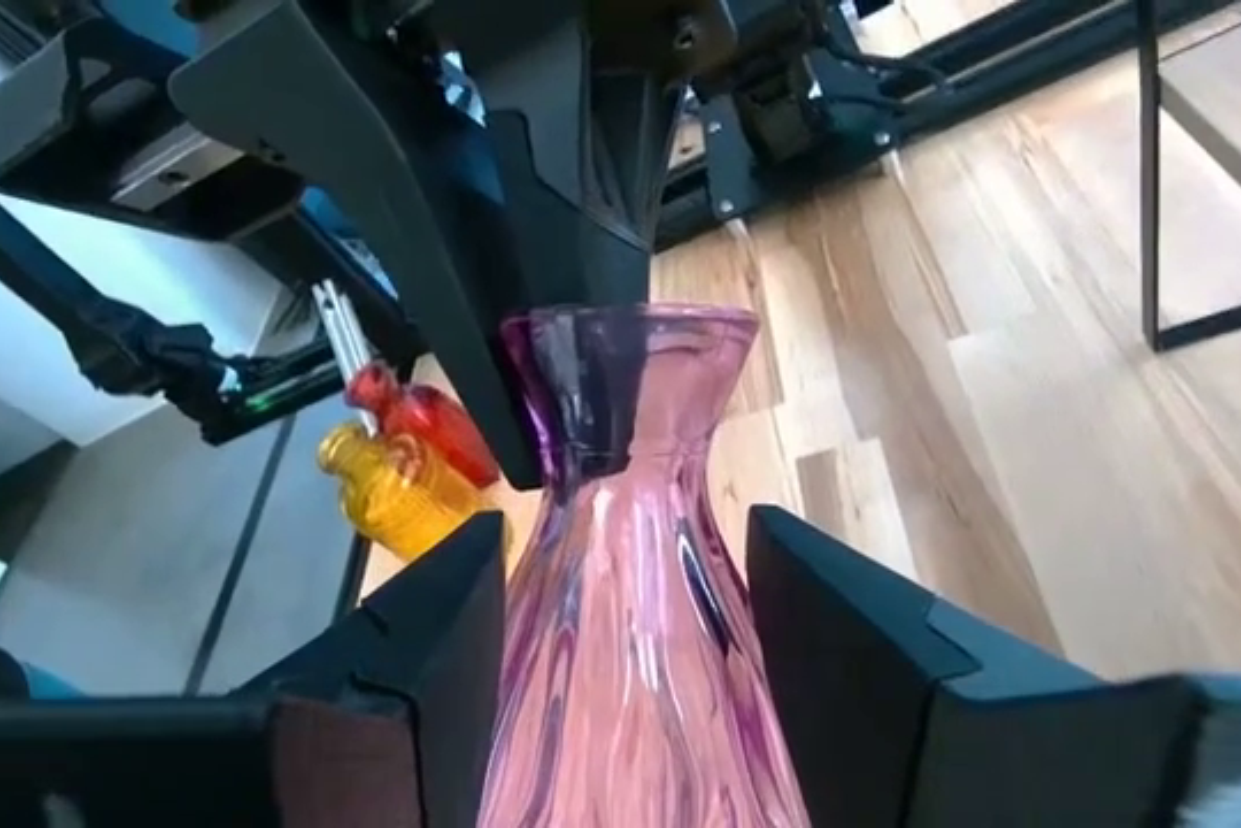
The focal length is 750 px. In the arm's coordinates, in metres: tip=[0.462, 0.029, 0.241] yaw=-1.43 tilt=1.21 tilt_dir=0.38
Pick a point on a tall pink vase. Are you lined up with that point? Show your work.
Tall pink vase: pixel (640, 746)
Spot straight below the gripper: (633, 542)
Error right in the picture ~ -0.006 m
Error up in the picture ~ -0.025 m
Picture right, in the arm's axes = (cos(yaw), sin(yaw)) = (cos(-1.43), sin(-1.43)) = (0.140, -0.990)
Picture up, in the arm's axes = (-sin(yaw), cos(yaw)) = (0.990, 0.140)
Move = error right * picture right + error up * picture up = -0.006 * (0.140, -0.990) + (-0.025) * (0.990, 0.140) = (-0.026, 0.002) m
Target = tip + move = (0.462, 0.029) + (-0.026, 0.002) = (0.436, 0.031) m
Distance to move = sqrt((-0.026)**2 + 0.002**2) = 0.026 m
Lined up (within 0.02 m)? 0.026 >= 0.02, so no
